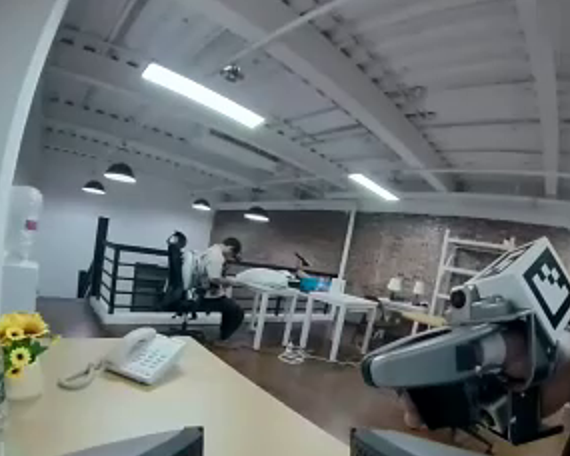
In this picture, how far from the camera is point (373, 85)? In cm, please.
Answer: 289.8 centimeters
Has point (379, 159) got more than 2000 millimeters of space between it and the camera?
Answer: yep
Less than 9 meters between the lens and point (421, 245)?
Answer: yep
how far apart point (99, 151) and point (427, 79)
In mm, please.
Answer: 5552 millimeters
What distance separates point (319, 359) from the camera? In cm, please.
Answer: 347.0 centimeters
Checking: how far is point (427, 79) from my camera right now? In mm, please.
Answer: 2678 millimeters
